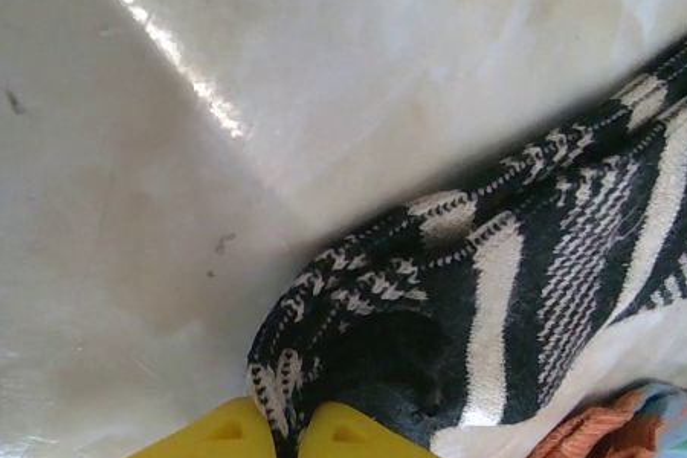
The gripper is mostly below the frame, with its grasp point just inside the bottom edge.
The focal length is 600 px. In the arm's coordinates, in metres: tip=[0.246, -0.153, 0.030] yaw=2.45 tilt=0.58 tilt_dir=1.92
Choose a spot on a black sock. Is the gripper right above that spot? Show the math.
Black sock: at (536, 277)
Where the gripper would land: (235, 353)
Offset right in the image ≈ 0.058 m
Offset up in the image ≈ 0.002 m
Image right, in the arm's axes = (cos(yaw), sin(yaw)) = (cos(2.45), sin(2.45)) = (-0.770, 0.638)
Image up, in the arm's axes = (-sin(yaw), cos(yaw)) = (-0.638, -0.770)
Move = offset right × image right + offset up × image up = 0.058 × (-0.770, 0.638) + 0.002 × (-0.638, -0.770) = (-0.046, 0.035) m
Target = tip + move = (0.246, -0.153) + (-0.046, 0.035) = (0.200, -0.118) m
Distance to move = √((-0.046)² + 0.035²) = 0.058 m
Lined up (within 0.02 m)? 0.058 ≥ 0.02, so no
